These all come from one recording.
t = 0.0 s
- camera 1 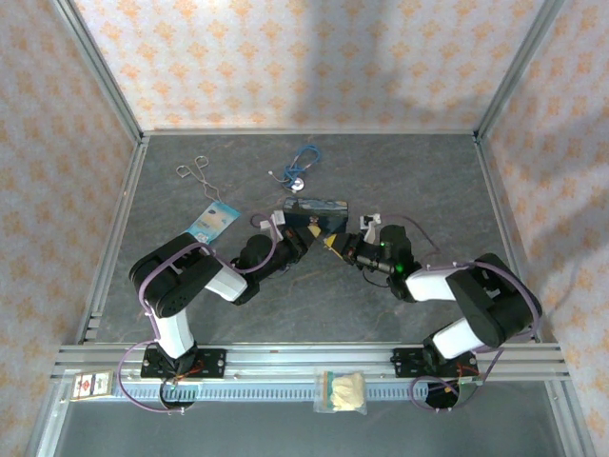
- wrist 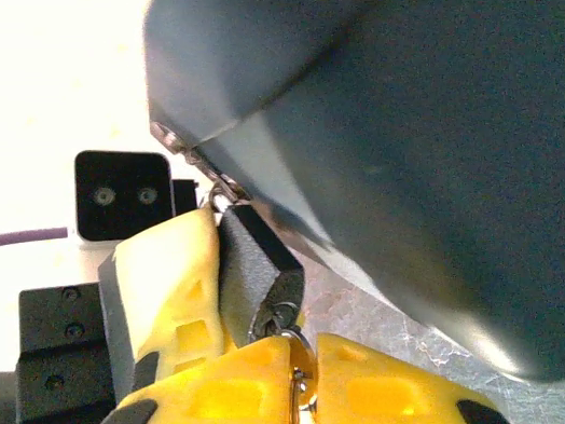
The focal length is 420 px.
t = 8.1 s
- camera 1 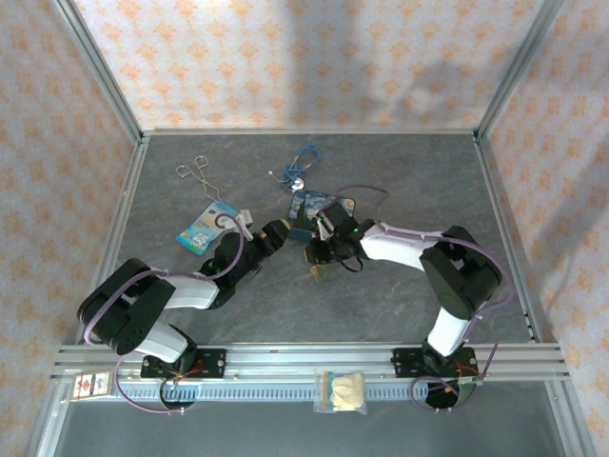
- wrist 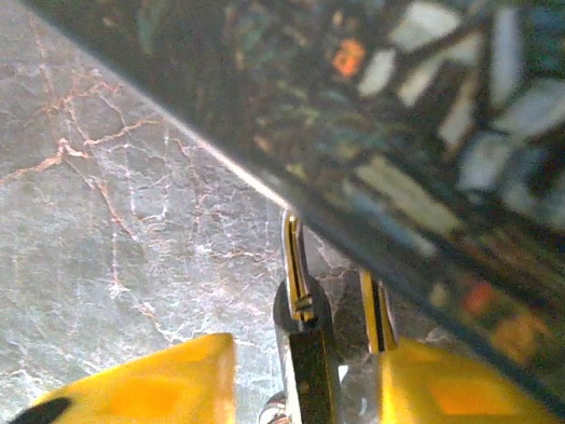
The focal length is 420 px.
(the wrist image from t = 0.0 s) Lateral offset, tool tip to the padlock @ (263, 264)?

0.010 m to the left

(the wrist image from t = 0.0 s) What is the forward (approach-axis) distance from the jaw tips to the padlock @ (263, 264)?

0.013 m

